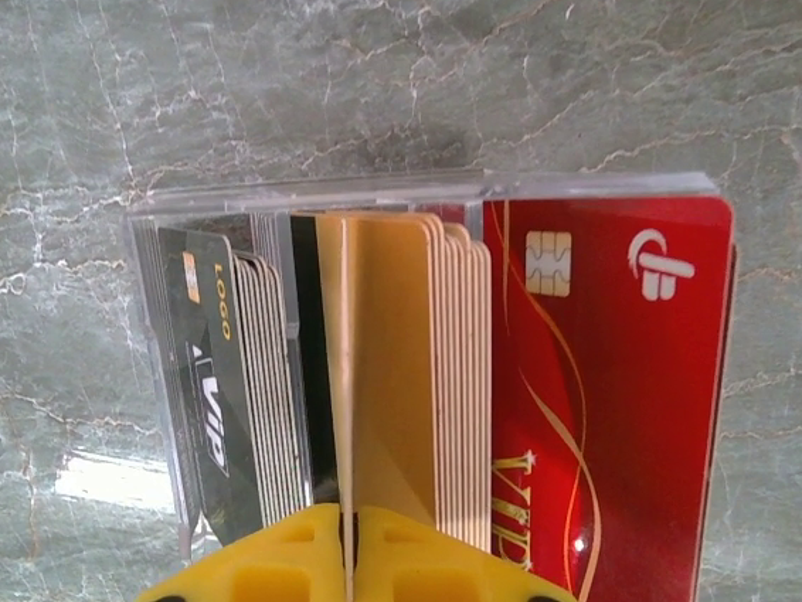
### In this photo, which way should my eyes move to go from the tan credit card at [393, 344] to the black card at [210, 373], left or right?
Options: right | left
left

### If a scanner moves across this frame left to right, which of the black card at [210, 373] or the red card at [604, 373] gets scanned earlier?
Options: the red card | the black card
the black card

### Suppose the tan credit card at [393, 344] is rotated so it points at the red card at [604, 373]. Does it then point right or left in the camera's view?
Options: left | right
right

